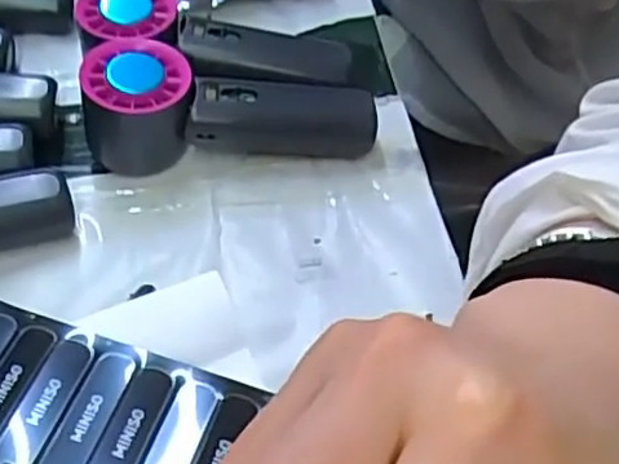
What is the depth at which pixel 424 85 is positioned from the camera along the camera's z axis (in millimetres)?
680

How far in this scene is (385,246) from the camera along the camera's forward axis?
40.4 centimetres

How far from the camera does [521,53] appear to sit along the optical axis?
2.194ft

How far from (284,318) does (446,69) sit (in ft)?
1.21

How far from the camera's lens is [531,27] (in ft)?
2.15

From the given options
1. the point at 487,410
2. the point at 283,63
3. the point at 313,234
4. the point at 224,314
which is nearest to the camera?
the point at 487,410

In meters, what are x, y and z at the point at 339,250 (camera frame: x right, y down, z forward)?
(0.014, 0.009, 0.399)

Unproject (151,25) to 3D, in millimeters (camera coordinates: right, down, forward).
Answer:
(-87, -114, 421)

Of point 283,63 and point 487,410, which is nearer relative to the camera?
point 487,410

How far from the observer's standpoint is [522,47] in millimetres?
665

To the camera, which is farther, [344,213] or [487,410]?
[344,213]

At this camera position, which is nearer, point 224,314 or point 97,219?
point 224,314

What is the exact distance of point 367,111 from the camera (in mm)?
426

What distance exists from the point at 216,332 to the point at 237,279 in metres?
0.03

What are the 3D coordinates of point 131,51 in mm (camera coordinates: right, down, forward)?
(-94, -96, 404)

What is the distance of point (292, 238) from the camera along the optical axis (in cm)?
40.0

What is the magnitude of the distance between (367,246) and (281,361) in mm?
79

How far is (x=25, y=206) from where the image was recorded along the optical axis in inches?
15.46

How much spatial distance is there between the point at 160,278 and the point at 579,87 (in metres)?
0.46

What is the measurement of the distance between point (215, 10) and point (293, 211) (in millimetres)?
180

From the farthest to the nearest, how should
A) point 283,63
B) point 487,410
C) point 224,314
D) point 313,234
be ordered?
1. point 283,63
2. point 313,234
3. point 224,314
4. point 487,410

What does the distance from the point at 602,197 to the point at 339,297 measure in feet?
0.47

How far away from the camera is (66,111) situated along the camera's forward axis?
453 mm
